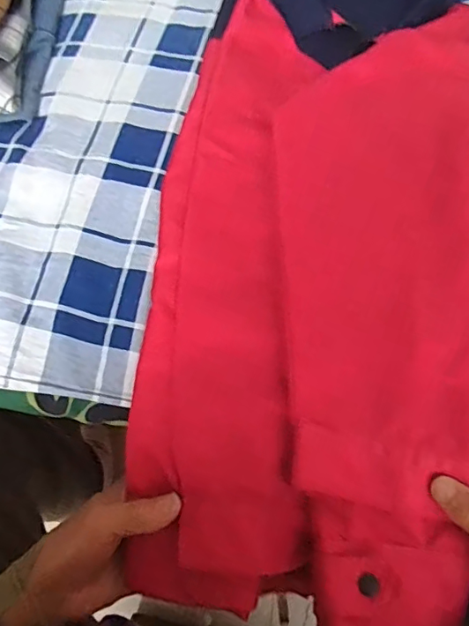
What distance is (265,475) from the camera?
1.246ft

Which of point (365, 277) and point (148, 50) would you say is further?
point (148, 50)

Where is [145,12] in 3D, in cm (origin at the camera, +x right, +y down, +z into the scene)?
(-10.1, -34.2, 57.3)

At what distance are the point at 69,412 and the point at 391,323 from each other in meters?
0.265

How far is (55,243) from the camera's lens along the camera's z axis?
458 mm

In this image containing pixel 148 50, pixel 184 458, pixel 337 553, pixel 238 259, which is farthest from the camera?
pixel 148 50

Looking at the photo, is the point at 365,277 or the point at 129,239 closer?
the point at 365,277

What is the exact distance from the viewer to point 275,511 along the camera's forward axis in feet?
1.221

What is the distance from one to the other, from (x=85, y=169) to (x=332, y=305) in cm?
26.7

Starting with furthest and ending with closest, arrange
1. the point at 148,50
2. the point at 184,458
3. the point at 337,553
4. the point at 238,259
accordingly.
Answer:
the point at 148,50 > the point at 238,259 > the point at 184,458 > the point at 337,553

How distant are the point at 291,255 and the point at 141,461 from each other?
0.656ft

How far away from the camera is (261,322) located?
0.407 meters

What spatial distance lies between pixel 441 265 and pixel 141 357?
9.89 inches

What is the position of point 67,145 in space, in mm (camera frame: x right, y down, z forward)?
(-162, -163, 498)

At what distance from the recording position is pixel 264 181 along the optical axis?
1.479ft

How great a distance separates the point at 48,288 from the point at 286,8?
1.375ft

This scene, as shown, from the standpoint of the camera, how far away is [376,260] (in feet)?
1.340

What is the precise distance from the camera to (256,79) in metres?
0.488

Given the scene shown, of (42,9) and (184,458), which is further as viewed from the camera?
(42,9)

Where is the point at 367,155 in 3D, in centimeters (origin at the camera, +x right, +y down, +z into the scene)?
(11.7, -13.8, 44.1)

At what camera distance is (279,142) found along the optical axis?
0.460 m

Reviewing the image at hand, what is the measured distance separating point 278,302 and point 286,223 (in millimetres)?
73

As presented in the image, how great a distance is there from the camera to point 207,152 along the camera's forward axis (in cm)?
47.2
